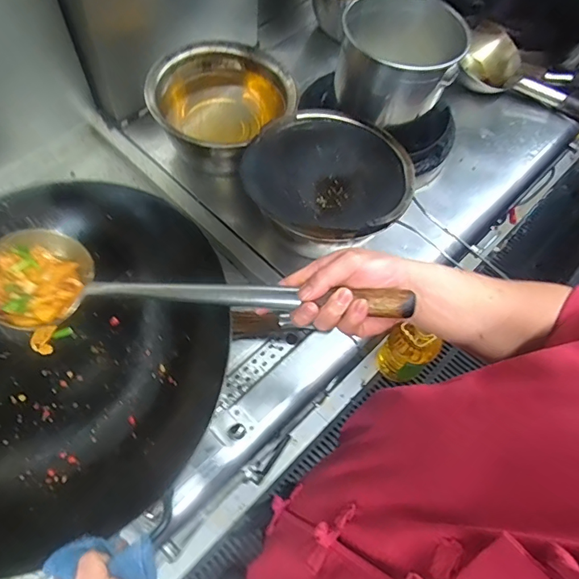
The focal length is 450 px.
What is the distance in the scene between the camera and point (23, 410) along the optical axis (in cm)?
66.1

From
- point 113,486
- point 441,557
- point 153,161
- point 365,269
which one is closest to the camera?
point 441,557

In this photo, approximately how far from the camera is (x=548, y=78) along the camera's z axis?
1.258 metres

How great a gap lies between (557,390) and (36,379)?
0.704m

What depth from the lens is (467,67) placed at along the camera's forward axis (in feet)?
3.940

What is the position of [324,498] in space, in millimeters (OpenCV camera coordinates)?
(30, 180, 384)

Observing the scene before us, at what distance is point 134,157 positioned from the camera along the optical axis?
0.998 metres

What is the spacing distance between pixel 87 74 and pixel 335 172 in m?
0.574

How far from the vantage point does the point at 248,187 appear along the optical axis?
77.5cm

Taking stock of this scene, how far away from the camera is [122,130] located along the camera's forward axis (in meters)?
1.027

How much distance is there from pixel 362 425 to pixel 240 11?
1.049 m

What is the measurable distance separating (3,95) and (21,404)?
2.265 ft

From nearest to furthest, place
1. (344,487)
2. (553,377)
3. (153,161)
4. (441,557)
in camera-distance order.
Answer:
1. (441,557)
2. (553,377)
3. (344,487)
4. (153,161)

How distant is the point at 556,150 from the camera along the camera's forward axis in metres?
1.115

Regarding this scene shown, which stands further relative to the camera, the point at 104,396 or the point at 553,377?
the point at 104,396

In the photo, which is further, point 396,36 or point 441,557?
point 396,36

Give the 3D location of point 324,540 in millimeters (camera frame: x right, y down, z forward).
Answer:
(26, 186, 330)

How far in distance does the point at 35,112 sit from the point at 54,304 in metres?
0.682

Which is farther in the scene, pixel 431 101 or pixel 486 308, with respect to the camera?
pixel 431 101

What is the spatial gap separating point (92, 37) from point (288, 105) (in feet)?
1.332

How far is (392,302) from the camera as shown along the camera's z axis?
16.21 inches

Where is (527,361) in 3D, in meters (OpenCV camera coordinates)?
(0.158, 0.049, 0.310)

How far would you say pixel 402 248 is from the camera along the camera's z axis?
0.935m
